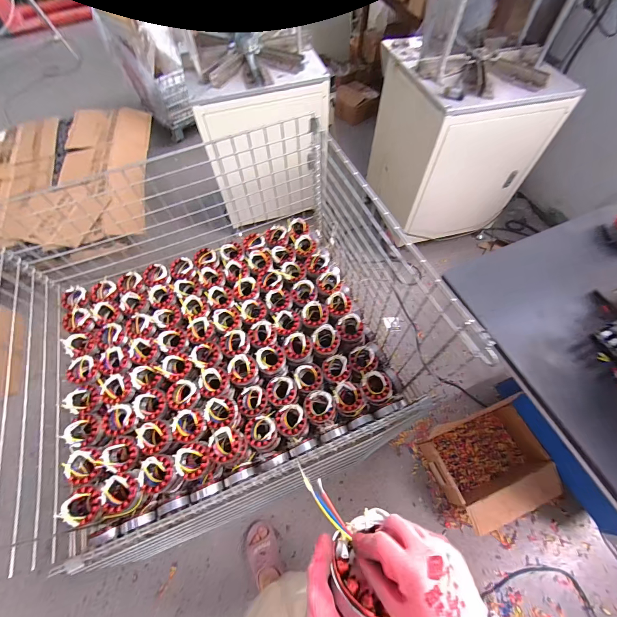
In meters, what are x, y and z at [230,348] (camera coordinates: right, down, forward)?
(-0.241, 0.123, 0.927)

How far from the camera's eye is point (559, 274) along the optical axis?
1.992 feet

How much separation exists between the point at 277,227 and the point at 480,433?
1.10 metres

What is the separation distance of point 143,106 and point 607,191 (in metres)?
2.72

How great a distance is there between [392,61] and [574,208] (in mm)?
1144

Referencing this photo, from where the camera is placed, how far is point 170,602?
3.169 ft

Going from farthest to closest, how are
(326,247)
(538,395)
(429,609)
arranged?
(326,247) > (538,395) > (429,609)

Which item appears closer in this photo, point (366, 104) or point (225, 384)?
point (225, 384)

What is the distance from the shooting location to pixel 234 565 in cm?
100.1

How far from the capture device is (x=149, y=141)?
75.23 inches

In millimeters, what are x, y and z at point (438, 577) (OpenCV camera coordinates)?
(104, 215, 240)

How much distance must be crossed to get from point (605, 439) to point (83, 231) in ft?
6.00

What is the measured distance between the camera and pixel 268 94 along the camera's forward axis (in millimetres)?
1138

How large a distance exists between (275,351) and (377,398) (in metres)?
0.33

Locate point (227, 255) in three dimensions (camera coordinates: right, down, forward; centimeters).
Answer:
(-29.2, -19.0, 108.2)

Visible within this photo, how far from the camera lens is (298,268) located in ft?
3.42

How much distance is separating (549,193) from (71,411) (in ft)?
7.35

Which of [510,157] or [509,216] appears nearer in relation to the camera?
[510,157]

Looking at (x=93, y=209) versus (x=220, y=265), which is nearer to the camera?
(x=220, y=265)

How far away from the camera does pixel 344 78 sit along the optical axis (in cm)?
214.4

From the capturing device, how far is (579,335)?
0.55m

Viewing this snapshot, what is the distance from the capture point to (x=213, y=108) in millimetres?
1122

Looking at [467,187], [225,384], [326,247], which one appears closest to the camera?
[225,384]
